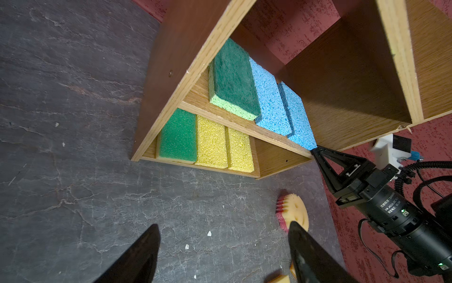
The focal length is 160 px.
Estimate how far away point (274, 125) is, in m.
0.239
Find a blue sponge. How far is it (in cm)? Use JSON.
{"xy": [272, 119], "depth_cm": 23.7}
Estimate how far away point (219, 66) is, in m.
0.190
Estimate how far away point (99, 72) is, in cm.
29.0
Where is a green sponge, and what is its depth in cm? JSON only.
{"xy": [233, 93], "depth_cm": 18.5}
